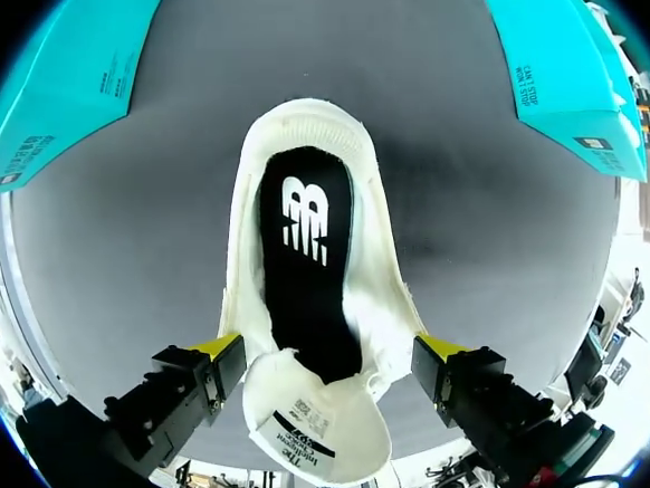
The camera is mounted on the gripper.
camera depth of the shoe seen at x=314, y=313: 16 centimetres
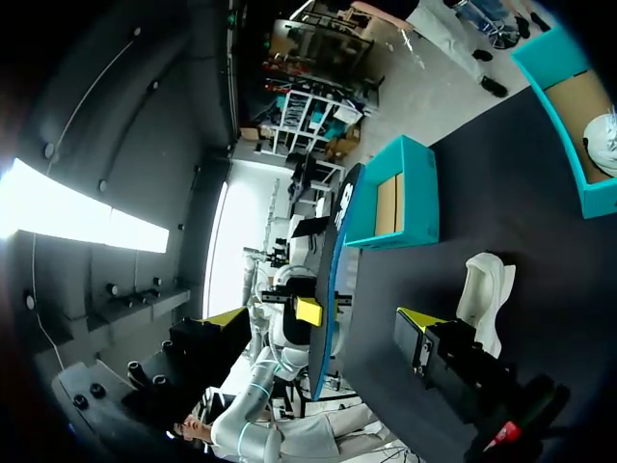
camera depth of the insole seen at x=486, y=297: 30 centimetres
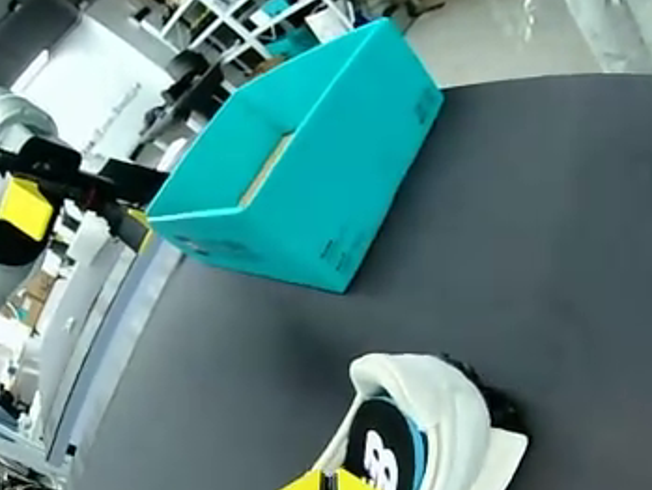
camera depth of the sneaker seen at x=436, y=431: 16 centimetres
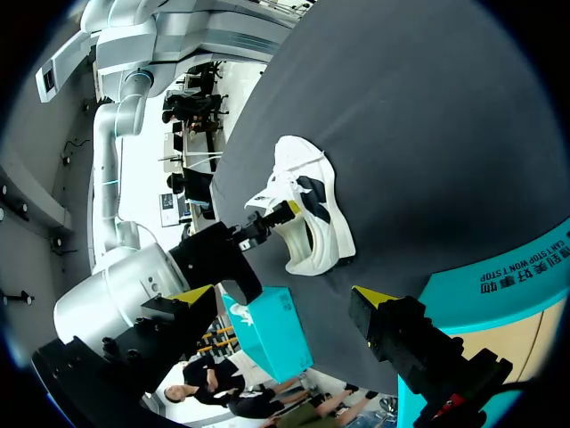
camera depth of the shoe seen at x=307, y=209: 31 centimetres
